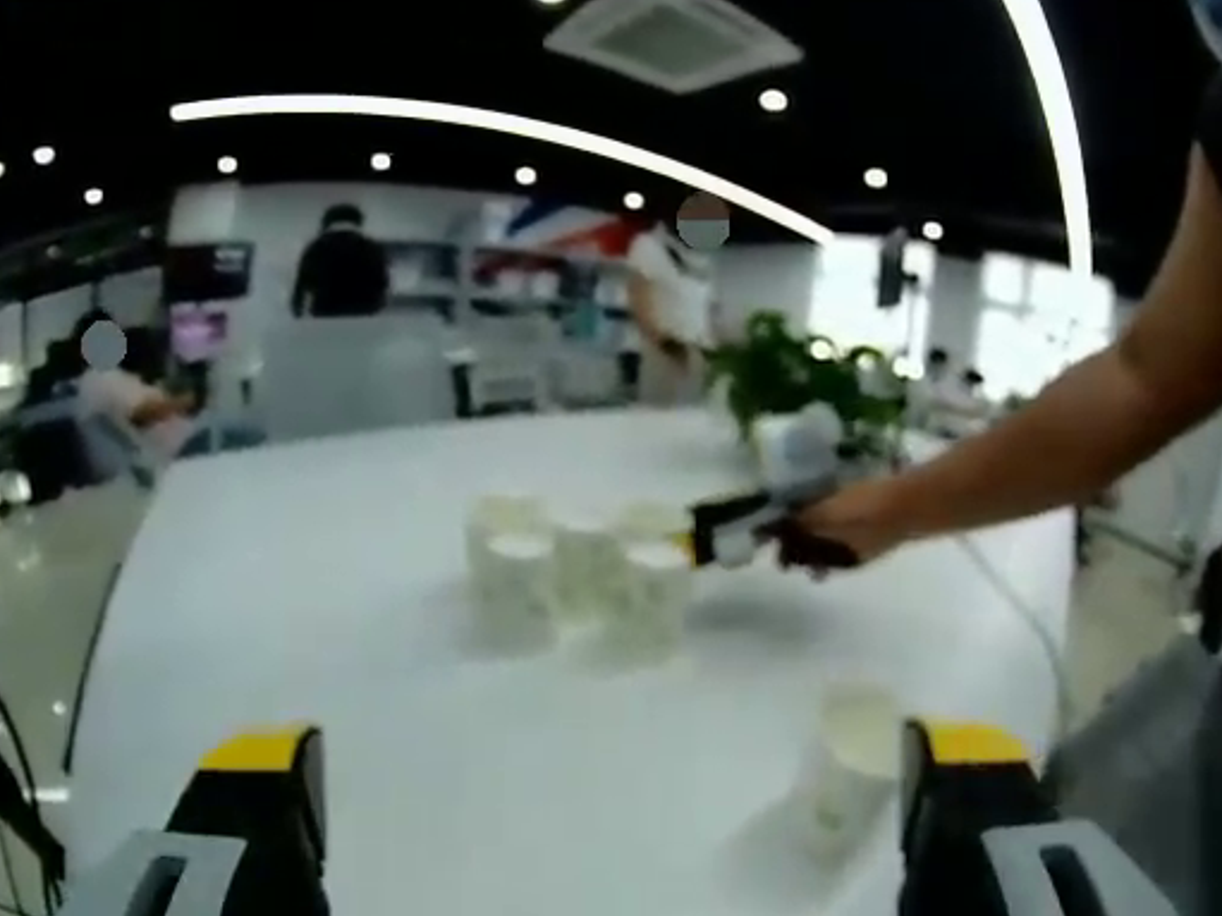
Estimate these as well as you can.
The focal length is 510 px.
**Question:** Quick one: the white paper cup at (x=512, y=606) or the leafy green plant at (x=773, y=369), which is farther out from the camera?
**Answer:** Looks like the leafy green plant.

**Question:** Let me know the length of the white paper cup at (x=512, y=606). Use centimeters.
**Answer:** I'd guess 9.4 cm.

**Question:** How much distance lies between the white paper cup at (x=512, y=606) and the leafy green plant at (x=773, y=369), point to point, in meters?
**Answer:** Straight line: 0.641 m.

